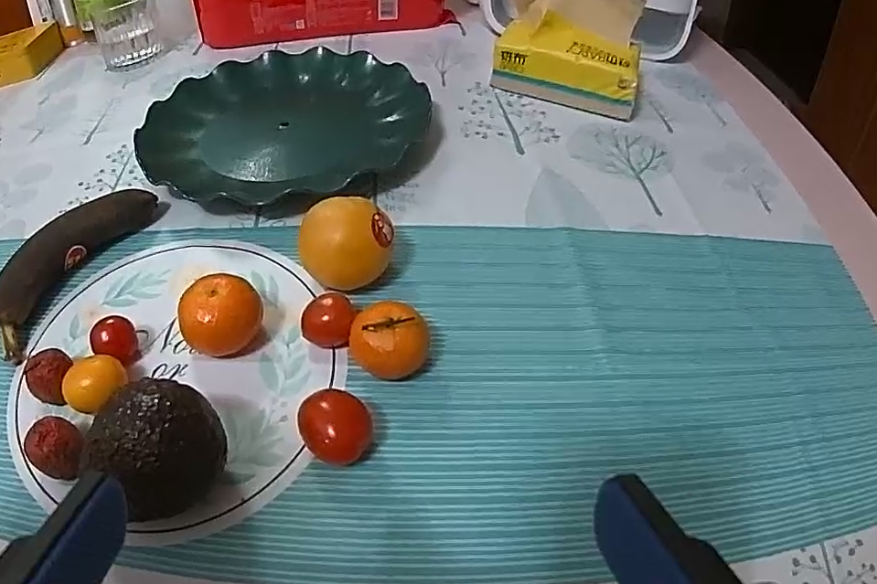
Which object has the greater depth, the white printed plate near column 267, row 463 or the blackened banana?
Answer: blackened banana
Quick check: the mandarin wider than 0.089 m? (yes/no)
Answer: No
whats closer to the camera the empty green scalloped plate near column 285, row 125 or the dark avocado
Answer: dark avocado
